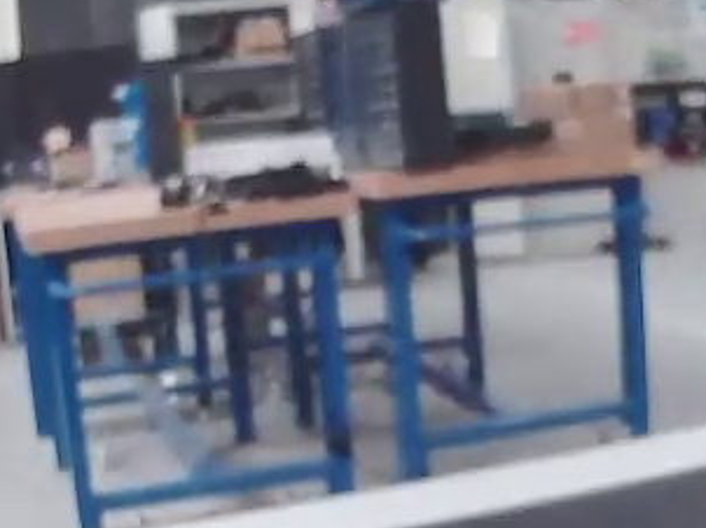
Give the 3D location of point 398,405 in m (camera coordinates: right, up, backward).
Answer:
(0.120, -0.370, -3.384)

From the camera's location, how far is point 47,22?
749.8 cm

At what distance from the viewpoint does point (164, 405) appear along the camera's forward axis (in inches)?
166.95

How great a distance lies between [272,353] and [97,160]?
6.289 feet

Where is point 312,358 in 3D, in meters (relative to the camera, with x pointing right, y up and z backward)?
(-0.144, -0.332, -4.549)

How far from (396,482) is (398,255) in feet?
2.22

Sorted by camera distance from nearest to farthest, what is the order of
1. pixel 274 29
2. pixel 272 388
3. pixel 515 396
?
pixel 515 396
pixel 272 388
pixel 274 29

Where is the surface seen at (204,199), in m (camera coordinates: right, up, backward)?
(-0.390, 0.171, -3.387)

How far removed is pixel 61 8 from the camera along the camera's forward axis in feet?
24.68

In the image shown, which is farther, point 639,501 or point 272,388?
point 272,388

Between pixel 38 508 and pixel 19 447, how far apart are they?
0.87 meters

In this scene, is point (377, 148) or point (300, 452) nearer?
point (377, 148)

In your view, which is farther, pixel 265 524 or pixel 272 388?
pixel 272 388

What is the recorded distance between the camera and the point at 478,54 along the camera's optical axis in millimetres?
4052

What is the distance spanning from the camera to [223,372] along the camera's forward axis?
4878mm

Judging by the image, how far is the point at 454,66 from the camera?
4.02 m

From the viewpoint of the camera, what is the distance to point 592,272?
693.2cm

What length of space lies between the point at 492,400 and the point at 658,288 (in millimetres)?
2968

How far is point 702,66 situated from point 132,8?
3.52 metres

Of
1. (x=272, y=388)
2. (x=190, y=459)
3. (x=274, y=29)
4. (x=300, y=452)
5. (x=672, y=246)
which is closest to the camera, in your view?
(x=190, y=459)

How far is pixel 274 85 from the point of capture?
6838mm

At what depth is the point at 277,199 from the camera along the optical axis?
3.32m

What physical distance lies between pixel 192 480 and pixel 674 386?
6.906 feet
